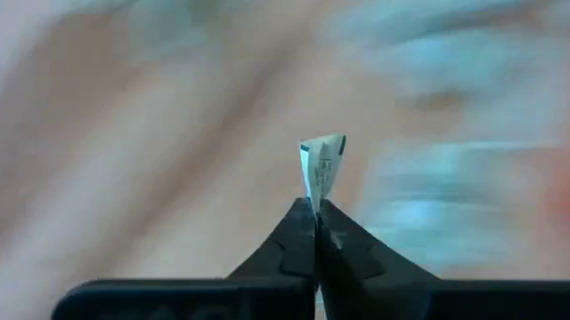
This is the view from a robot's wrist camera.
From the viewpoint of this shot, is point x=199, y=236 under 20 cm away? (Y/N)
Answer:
Y.
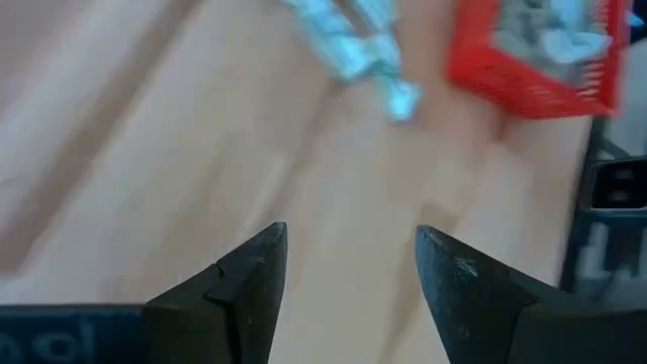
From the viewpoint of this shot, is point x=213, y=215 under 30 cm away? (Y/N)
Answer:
Y.
